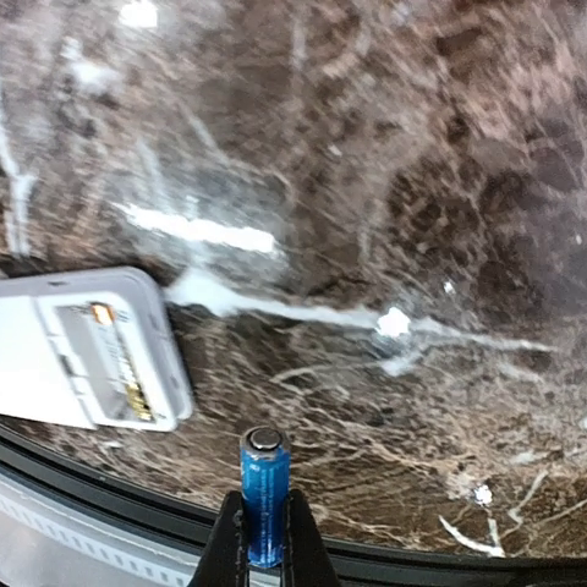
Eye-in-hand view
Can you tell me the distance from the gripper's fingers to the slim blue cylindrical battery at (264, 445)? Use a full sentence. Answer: The slim blue cylindrical battery at (264, 445) sits 2.5 cm from the gripper's fingertips.
